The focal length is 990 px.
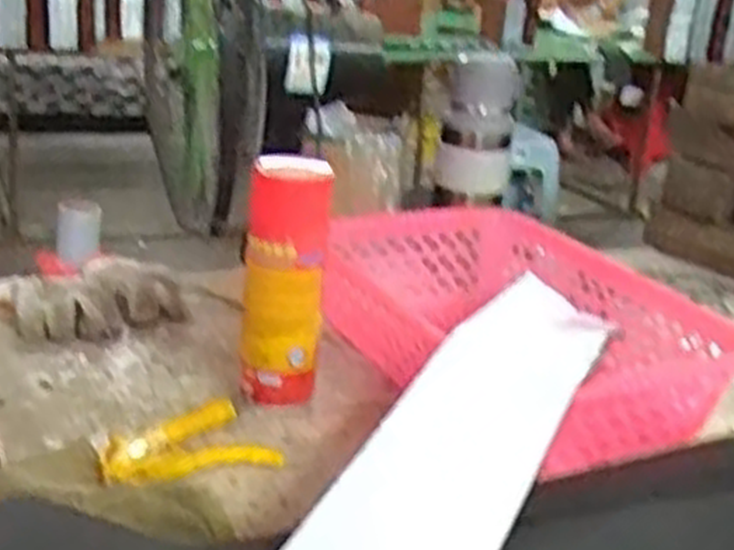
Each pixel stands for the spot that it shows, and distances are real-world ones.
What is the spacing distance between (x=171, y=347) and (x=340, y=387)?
0.513 ft

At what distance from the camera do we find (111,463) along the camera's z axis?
655 mm

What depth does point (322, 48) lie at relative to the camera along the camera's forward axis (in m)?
1.089

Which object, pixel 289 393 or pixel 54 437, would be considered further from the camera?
pixel 289 393

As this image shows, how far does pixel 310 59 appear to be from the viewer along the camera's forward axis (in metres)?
1.098

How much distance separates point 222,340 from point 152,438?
23.7 centimetres

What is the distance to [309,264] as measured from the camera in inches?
30.07

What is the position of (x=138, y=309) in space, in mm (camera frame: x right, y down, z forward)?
(-216, 33, 918)

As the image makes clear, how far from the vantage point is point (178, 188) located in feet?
3.663

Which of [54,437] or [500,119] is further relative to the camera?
[500,119]

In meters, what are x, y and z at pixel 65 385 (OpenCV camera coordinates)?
(-0.245, 0.090, 0.787)

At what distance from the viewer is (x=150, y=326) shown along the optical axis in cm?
90.8

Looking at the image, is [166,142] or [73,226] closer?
[166,142]

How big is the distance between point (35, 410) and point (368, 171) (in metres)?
2.210

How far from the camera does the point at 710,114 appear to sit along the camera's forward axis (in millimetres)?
1269

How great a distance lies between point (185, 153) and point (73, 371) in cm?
35.6

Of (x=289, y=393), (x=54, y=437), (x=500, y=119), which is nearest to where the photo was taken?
(x=54, y=437)

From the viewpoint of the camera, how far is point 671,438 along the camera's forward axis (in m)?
0.809

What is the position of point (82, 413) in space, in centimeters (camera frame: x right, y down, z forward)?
(-22.0, 10.7, 74.8)

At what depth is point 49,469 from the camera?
2.129ft

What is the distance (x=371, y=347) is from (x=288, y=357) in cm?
18.8

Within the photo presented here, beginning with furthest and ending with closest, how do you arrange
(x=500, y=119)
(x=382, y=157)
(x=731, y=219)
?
(x=382, y=157)
(x=731, y=219)
(x=500, y=119)

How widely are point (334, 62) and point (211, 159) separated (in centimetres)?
17.8
